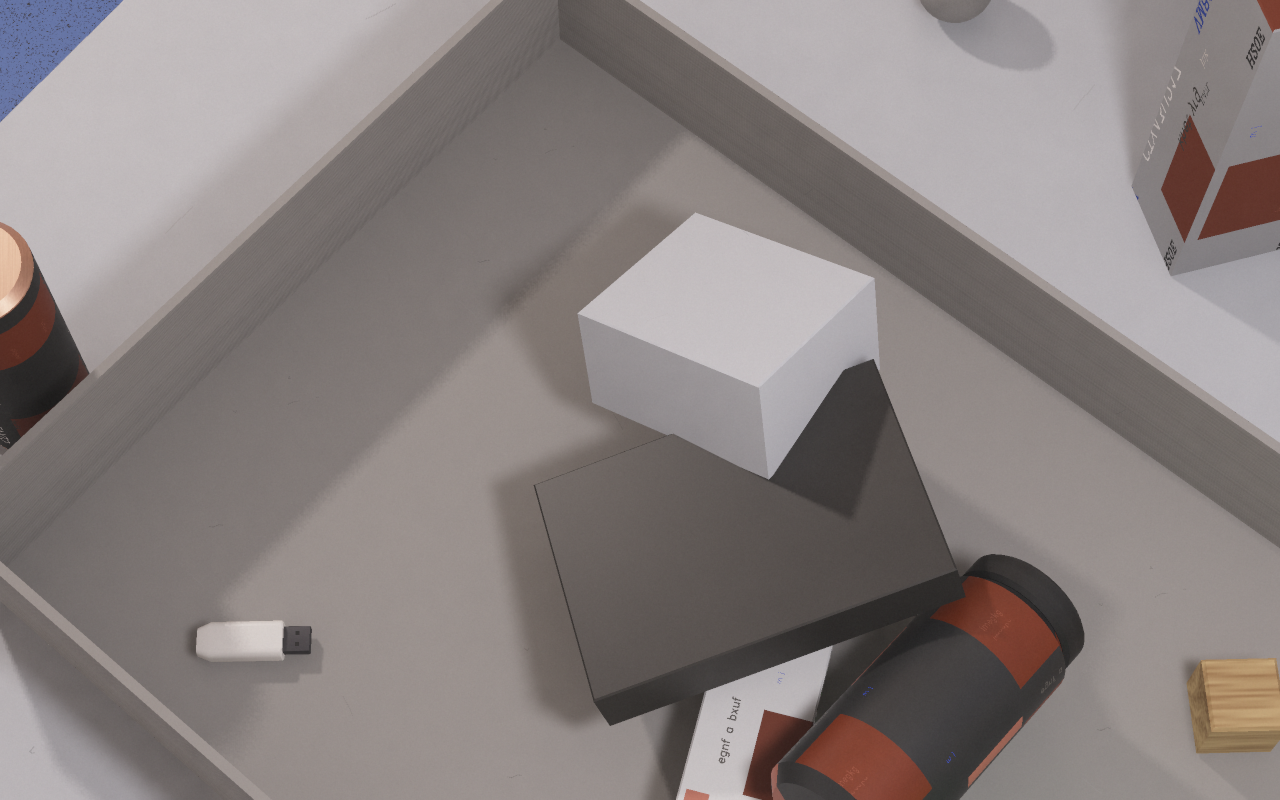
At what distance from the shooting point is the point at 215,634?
39.77 inches

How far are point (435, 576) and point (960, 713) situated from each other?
255 mm

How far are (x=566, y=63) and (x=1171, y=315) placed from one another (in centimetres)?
32.8

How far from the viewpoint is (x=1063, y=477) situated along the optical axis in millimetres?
1055

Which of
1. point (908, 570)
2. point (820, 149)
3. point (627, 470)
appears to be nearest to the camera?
point (908, 570)

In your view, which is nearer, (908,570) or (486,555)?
(908,570)

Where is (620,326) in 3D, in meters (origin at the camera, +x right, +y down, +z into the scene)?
(-0.008, -0.032, 0.979)

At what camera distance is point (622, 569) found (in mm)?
968

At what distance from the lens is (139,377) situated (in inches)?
40.45

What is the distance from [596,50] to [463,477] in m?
0.24

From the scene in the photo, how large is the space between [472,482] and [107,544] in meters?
0.17

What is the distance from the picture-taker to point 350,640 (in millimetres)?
1020

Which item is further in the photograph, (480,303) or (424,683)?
(480,303)

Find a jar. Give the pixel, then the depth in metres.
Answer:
(941, 693), 0.918 metres

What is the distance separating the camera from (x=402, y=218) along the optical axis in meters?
1.12

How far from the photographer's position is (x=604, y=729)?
1001 mm

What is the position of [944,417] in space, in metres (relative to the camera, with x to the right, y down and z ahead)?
(0.143, 0.008, 1.069)

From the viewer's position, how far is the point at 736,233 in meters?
1.02
